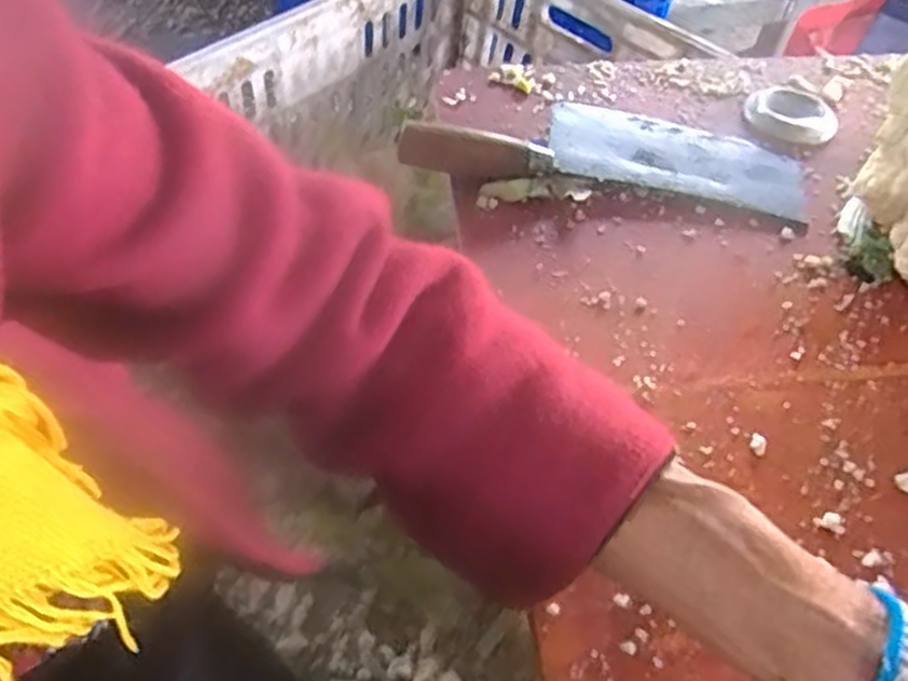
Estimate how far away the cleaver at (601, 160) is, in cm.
53.2
